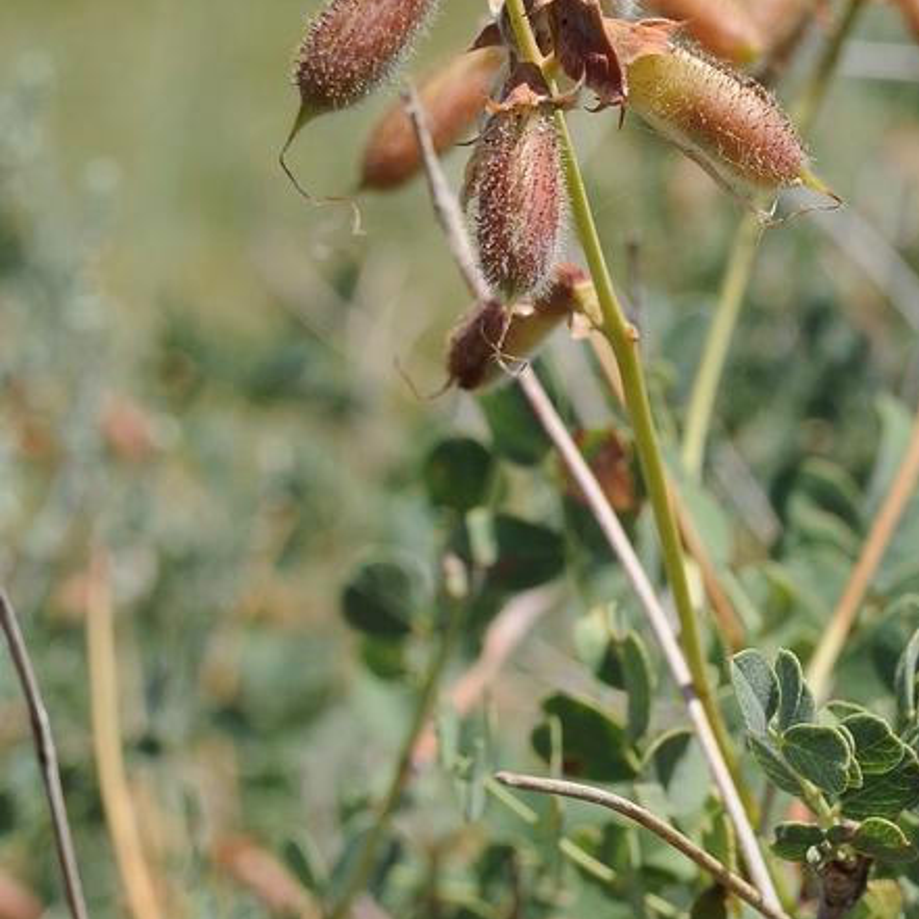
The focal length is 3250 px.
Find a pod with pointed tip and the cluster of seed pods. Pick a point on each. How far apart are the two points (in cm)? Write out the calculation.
Pod with pointed tip: pixel (713, 117), depth ~ 24.1 cm
Cluster of seed pods: pixel (599, 61), depth ~ 23.2 cm
Difference across the image ~ 0.8 cm
Depth difference = 24.1 - 23.2 = 0.9 cm
Total distance = sqrt(difference across the image**2 + depth difference**2) = sqrt(0.8**2 + 0.9**2) = 1.2 cm
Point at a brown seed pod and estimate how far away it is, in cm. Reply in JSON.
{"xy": [386, 3], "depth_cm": 24.2}
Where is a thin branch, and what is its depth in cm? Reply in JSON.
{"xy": [622, 553], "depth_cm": 26.5}
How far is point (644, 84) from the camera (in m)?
0.241
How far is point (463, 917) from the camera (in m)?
0.313
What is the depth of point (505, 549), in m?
0.308
